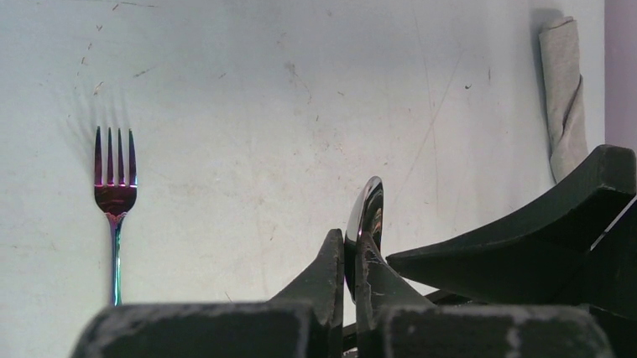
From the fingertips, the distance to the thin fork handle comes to 217 mm.
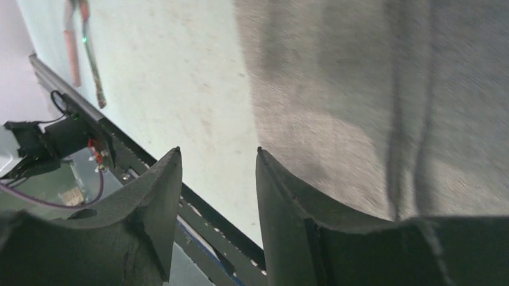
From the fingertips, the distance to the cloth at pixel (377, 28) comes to 91 mm.
